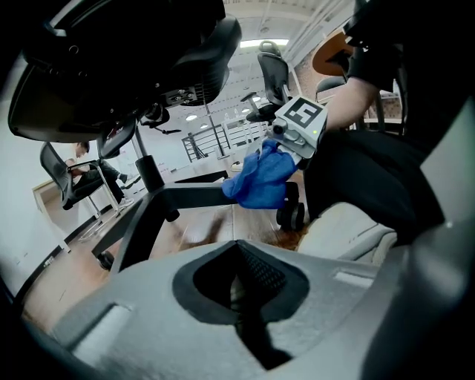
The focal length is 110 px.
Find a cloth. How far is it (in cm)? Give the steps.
Pixel: (260, 178)
Edges: (241, 206), (289, 154)
Apparent size = sqrt((289 - 241)^2 + (206 - 154)^2) = 71 px
Physical size ≈ 11.4 cm
Depth = focal length * physical size / apparent size = 110 * 11.4 / 71 = 17.7 cm
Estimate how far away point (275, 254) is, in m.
0.076
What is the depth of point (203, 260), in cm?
7.1
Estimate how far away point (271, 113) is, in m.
0.930
